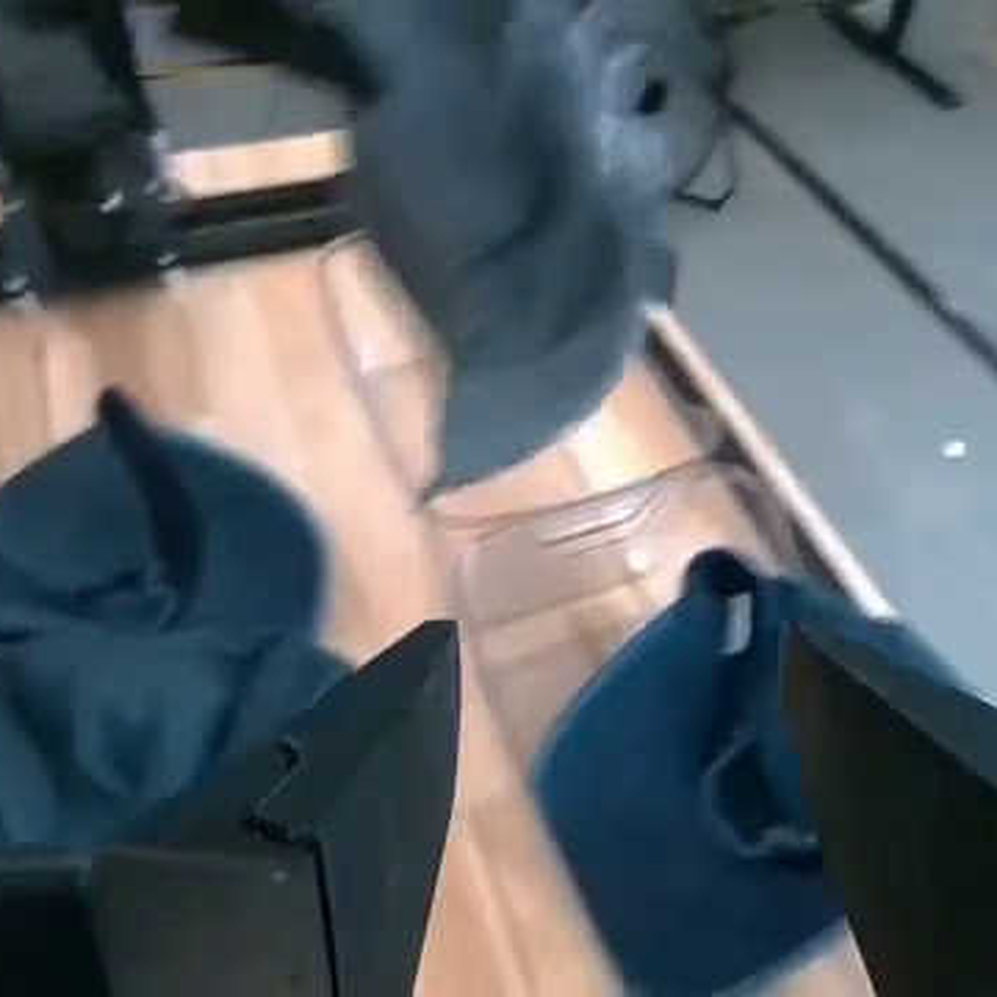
Relative to my fingers, the hat at pixel (666, 771) is on my right.
The fingertips will meet the grey cloth at pixel (508, 178) after a gripper-frame move of 3 centimeters left, 5 centimeters up and 27 centimeters forward.
In the wrist camera image, the vertical offset of the hat at pixel (666, 771) from the gripper's pointing line is 22 centimeters down.
To be level with the hat at pixel (666, 771), the gripper must still advance 26 centimeters.
